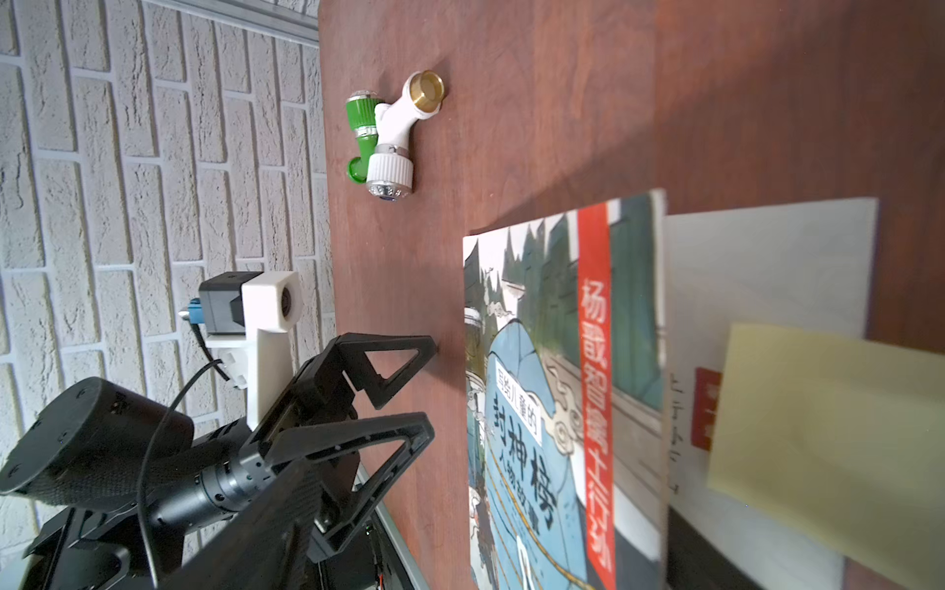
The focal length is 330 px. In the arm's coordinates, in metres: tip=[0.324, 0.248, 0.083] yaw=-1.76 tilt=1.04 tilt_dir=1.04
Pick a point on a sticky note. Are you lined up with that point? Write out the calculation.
Sticky note: pixel (828, 450)
Where the gripper would land if lowered vertically: (543, 442)
Gap right in the image ≈ 0.055 m
Gap up in the image ≈ 0.015 m (measured in the arm's xy plane; from this camera angle, the point appears below the landing spot)
Image right, in the arm's axes = (cos(yaw), sin(yaw)) = (cos(-1.76), sin(-1.76)) = (-0.188, -0.982)
Image up, in the arm's axes = (-sin(yaw), cos(yaw)) = (0.982, -0.188)
Move = gap right · image right + gap up · image up = 0.055 · (-0.188, -0.982) + 0.015 · (0.982, -0.188) = (0.004, -0.057) m
New position = tip + move = (0.324, 0.248) + (0.004, -0.057) = (0.328, 0.191) m
Distance to move = √(0.004² + (-0.057)²) = 0.057 m
Lined up (within 0.02 m)? 0.057 ≥ 0.02, so no
